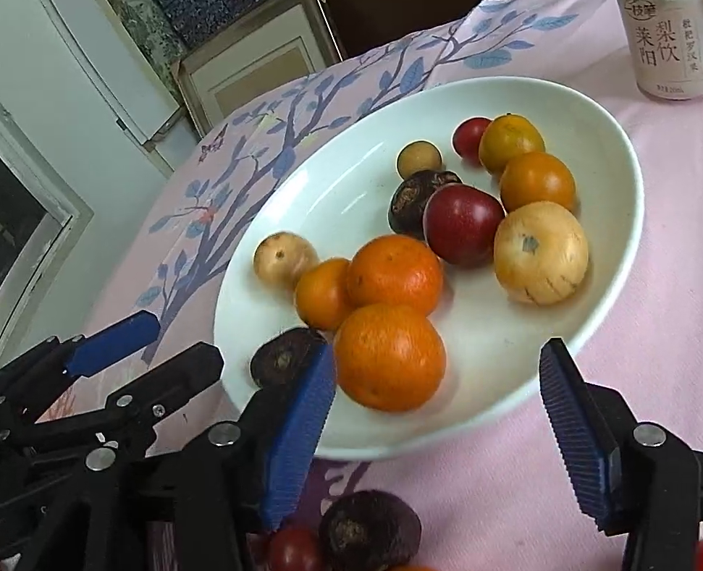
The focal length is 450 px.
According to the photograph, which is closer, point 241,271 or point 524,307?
point 524,307

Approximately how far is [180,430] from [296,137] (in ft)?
1.05

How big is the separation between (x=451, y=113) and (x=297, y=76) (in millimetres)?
996

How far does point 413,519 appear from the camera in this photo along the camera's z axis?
156 millimetres

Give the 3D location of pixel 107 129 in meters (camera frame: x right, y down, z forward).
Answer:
(-0.824, -0.470, 1.244)

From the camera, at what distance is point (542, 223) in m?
0.17

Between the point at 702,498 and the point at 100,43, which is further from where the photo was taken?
the point at 100,43

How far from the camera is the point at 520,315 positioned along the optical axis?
18.9 cm

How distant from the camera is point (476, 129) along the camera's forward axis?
246mm

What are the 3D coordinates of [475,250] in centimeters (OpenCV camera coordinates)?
(5.7, -1.6, 20.0)

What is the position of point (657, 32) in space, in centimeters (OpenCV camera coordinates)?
(16.8, -14.2, 17.8)

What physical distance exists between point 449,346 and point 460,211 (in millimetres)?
63

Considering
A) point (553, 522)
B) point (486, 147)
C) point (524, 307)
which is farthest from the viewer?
point (486, 147)

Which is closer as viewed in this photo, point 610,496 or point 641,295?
point 610,496

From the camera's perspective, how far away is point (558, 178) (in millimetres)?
183

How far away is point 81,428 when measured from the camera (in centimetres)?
13.1

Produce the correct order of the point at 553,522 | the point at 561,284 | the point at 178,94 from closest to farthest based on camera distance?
the point at 553,522
the point at 561,284
the point at 178,94

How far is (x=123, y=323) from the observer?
226 millimetres

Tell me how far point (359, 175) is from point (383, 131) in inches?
1.49

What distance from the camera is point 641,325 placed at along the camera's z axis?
15.7 cm

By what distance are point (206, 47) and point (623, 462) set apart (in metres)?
1.49

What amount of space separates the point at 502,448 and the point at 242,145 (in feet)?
1.60

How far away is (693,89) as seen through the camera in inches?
7.52
